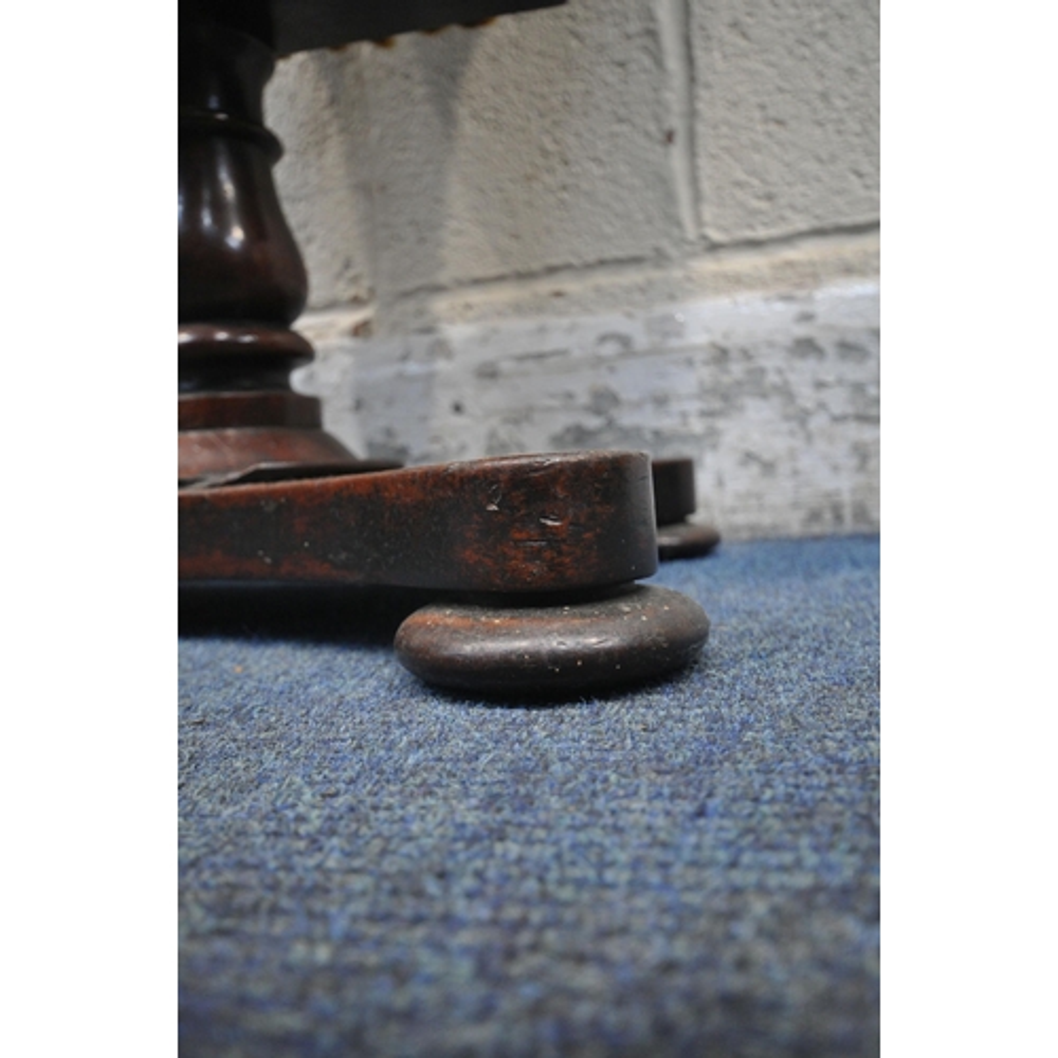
The depth of the round wooden foot near <553, 642> is 38 cm.
Based on the photo, the length of the round wooden foot near <553, 642> is estimated at 9 cm.
